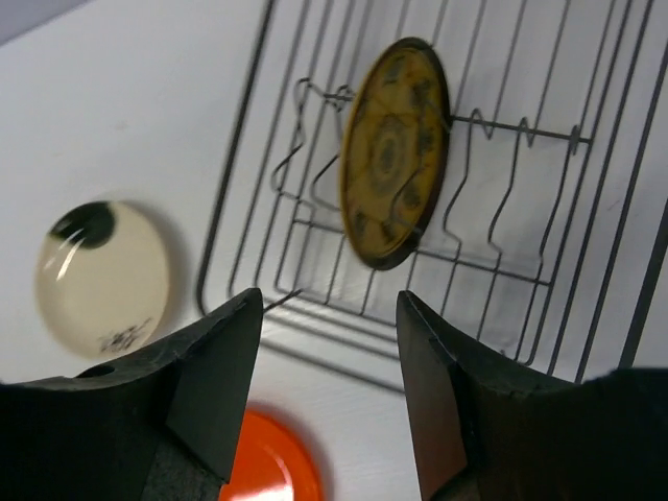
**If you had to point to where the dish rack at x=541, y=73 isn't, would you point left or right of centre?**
left

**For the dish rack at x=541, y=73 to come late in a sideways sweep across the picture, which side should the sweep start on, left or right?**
left

